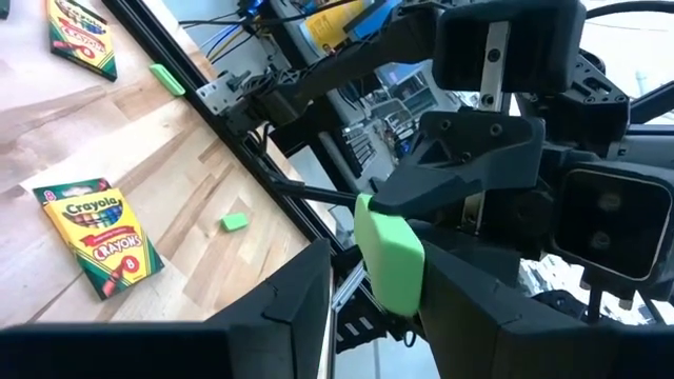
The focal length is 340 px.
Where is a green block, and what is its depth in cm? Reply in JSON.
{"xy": [387, 241], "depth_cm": 9.4}
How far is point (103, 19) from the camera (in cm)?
47.0
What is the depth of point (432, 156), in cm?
15.8
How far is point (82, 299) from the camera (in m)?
0.285
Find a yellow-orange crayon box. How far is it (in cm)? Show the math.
Location: (92, 217)
Endpoints: (69, 247), (131, 208)
Size in the image = sqrt((131 - 69)**2 + (247 - 208)**2) = 73 px
True size ~ 7.0 cm
Distance from the camera = focal length * true size / size in the image = 340 * 7.0 / 73 = 32.6 cm
